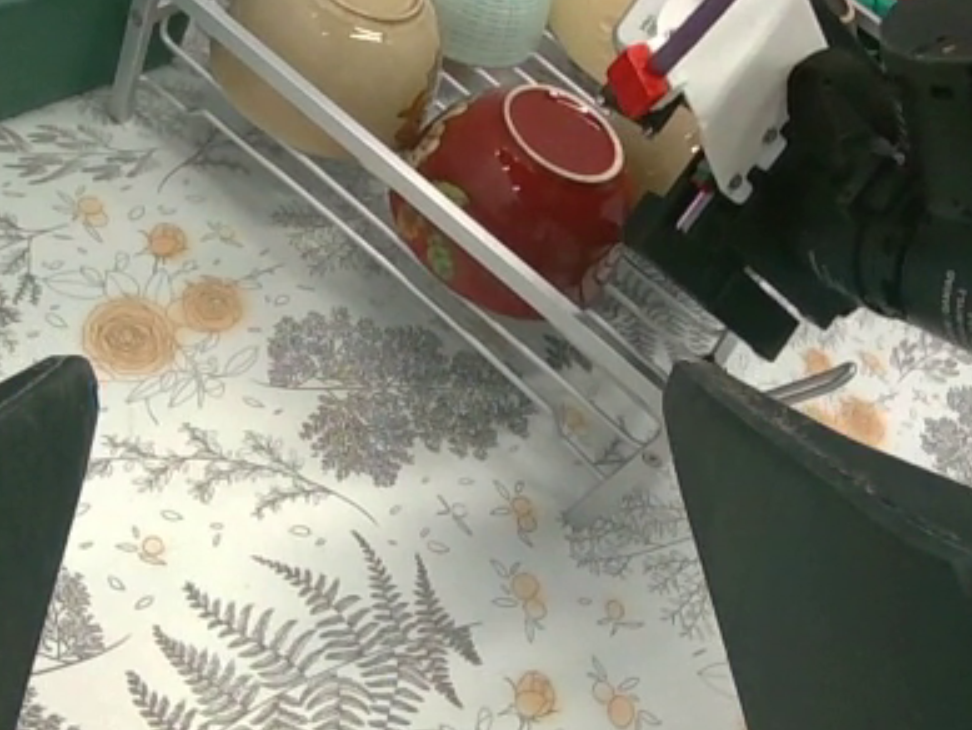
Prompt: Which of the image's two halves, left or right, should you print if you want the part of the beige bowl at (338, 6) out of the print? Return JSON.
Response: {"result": "right"}

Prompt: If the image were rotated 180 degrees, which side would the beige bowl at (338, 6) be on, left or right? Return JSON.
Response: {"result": "right"}

